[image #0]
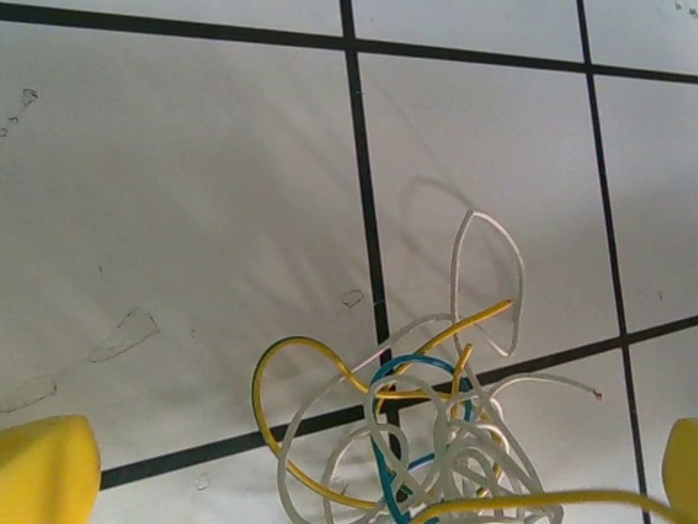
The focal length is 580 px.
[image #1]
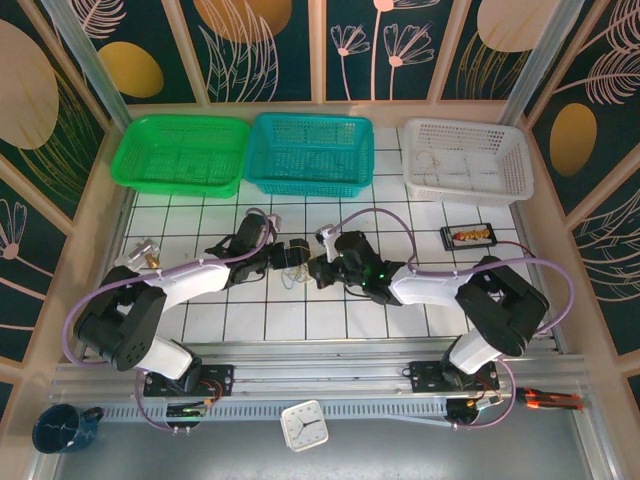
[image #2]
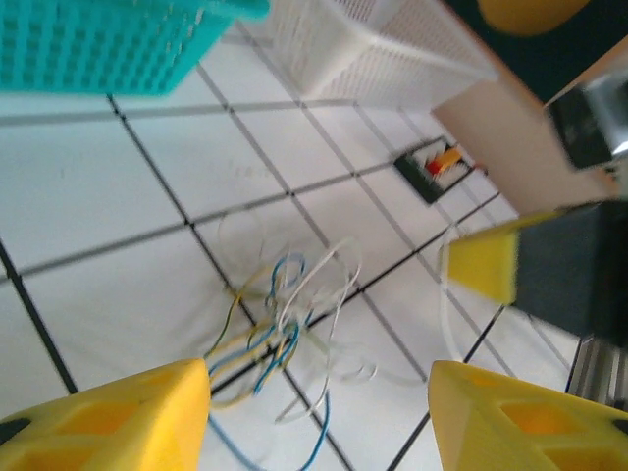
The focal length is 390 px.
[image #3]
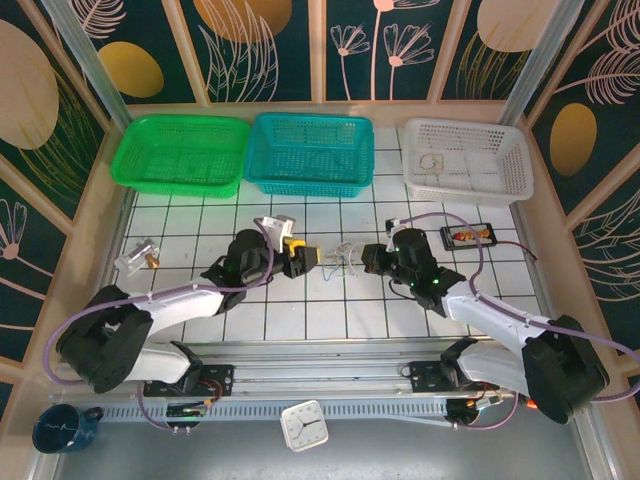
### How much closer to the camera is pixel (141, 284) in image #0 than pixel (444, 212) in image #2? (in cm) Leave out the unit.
33.2

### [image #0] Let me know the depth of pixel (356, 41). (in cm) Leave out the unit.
15.9

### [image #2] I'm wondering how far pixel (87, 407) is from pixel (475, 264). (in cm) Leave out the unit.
16.4

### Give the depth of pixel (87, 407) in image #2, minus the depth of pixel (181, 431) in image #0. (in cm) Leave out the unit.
-6.3

